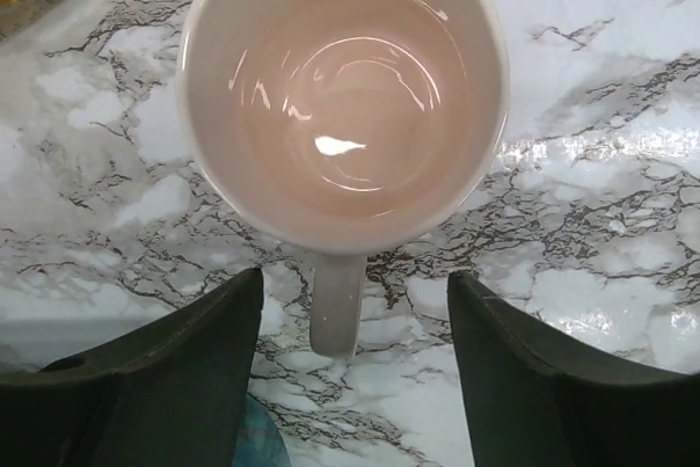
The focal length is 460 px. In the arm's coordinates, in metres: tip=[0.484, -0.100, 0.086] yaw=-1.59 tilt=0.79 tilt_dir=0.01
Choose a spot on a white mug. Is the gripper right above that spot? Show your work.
White mug: pixel (342, 93)
Going straight down, the gripper lands at: (354, 281)
Error right in the picture ≈ -0.009 m
Error up in the picture ≈ 0.071 m
Picture right, in the arm's axes = (cos(yaw), sin(yaw)) = (cos(-1.59), sin(-1.59)) = (-0.019, -1.000)
Picture up, in the arm's axes = (-sin(yaw), cos(yaw)) = (1.000, -0.019)
Move = error right * picture right + error up * picture up = -0.009 * (-0.019, -1.000) + 0.071 * (1.000, -0.019) = (0.071, 0.008) m
Goal = tip + move = (0.484, -0.100) + (0.071, 0.008) = (0.555, -0.092) m
Length of the move = sqrt(0.071^2 + 0.008^2) = 0.071 m
Lined up (within 0.02 m)? 0.071 >= 0.02, so no
